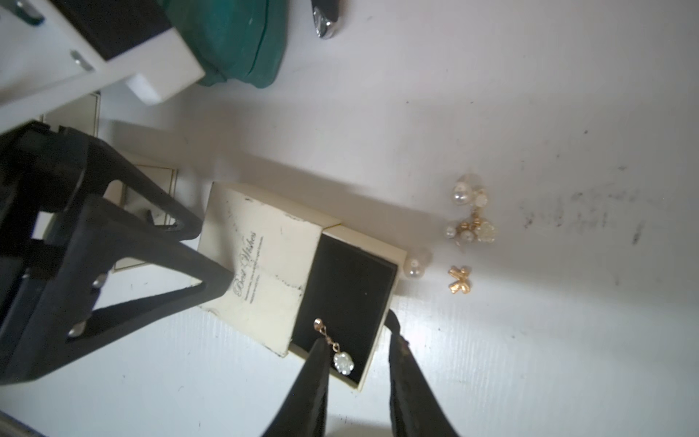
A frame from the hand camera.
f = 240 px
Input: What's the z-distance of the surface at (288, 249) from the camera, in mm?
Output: 141 millimetres
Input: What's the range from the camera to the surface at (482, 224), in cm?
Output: 14.4 centimetres
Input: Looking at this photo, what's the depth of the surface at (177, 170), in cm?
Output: 20.4 centimetres
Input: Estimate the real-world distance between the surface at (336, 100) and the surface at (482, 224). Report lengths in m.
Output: 0.118 metres
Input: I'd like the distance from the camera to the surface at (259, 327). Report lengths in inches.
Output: 5.8 inches
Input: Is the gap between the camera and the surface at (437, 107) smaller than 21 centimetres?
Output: yes
